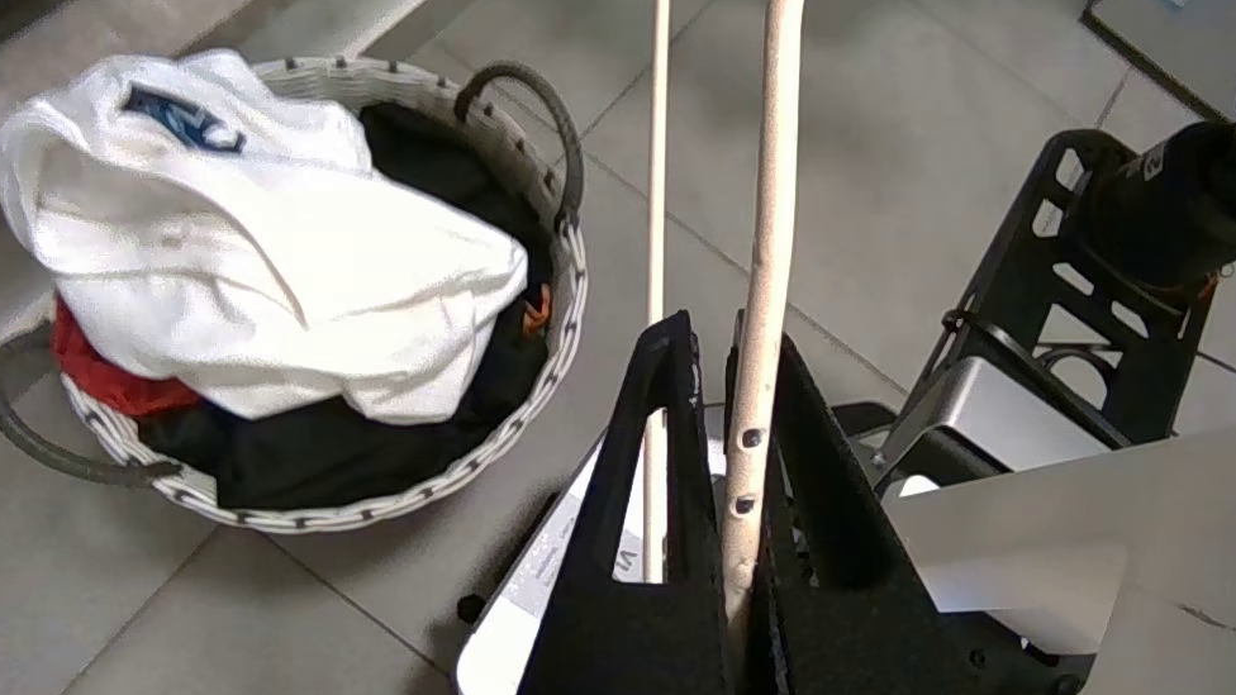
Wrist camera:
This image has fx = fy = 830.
Question: right or left: where does the red cloth seen at [138, 396] have to go to get to the laundry basket seen at [359, 82]?
A) left
B) right
Answer: B

Question: Would the robot find the white garment seen at [274, 279] too wide for its fingers, which open to 12 centimeters?
A) No
B) Yes
Answer: B

Question: Toward the red cloth seen at [138, 396], how far does the white garment seen at [274, 279] need to go in each camera direction: left/right, up/down, forward/back?
A) right 11.2 centimeters, then up 7.2 centimeters, then forward 4.9 centimeters
B) right 11.2 centimeters, then down 7.2 centimeters, then forward 4.9 centimeters
C) left 11.2 centimeters, then up 7.2 centimeters, then forward 4.9 centimeters
D) left 11.2 centimeters, then down 7.2 centimeters, then forward 4.9 centimeters
Answer: D

